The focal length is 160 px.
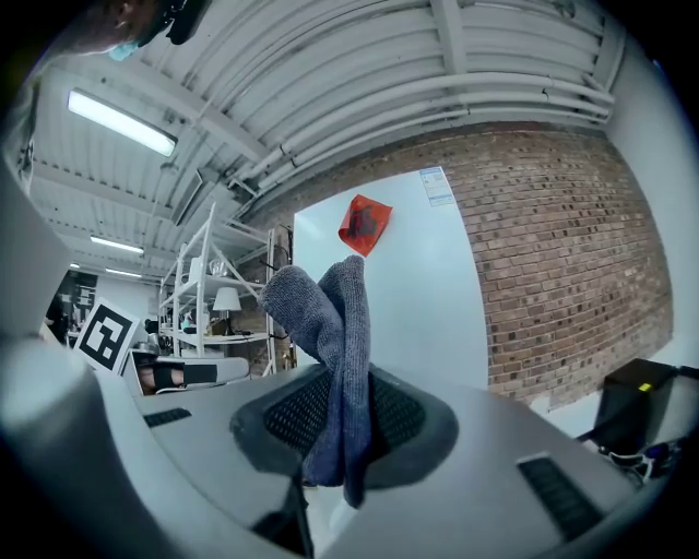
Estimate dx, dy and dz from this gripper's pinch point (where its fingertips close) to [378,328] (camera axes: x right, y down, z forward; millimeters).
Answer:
(78, 57, 286)

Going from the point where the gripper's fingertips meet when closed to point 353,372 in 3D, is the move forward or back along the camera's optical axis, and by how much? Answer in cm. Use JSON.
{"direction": "back", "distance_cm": 2.0}

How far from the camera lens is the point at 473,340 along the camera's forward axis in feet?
1.00

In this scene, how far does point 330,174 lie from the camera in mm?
1381

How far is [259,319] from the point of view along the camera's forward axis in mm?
1511

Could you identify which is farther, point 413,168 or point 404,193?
point 413,168

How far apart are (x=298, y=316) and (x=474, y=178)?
53.22 inches

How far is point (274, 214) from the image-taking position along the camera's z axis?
64.88 inches

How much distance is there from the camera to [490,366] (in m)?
0.68

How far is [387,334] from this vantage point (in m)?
0.38

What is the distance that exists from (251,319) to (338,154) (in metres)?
1.84

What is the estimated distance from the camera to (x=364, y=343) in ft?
0.32

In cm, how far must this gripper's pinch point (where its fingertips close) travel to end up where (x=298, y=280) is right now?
6.1

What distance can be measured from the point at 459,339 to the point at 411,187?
1.339 ft

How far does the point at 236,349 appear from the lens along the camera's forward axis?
64.32 inches

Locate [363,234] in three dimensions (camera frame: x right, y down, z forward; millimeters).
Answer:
(38, -132, 435)

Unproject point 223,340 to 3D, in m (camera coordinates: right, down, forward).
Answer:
(-0.843, 0.383, 0.923)

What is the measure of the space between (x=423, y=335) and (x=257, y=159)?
77.12 inches

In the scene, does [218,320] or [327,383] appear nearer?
[327,383]

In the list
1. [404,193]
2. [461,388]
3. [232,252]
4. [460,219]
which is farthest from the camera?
[232,252]

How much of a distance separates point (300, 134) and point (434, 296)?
1466 millimetres

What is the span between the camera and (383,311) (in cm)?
39.3

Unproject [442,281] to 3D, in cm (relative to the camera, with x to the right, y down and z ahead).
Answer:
(21.4, -0.5, 34.9)

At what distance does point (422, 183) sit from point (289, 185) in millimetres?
1701

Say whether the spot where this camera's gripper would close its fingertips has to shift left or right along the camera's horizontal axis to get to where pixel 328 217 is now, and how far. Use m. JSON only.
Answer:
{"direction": "left", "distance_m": 0.060}

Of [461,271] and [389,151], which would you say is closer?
[461,271]

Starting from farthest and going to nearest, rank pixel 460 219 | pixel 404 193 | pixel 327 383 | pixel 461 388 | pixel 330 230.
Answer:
pixel 330 230, pixel 404 193, pixel 460 219, pixel 461 388, pixel 327 383
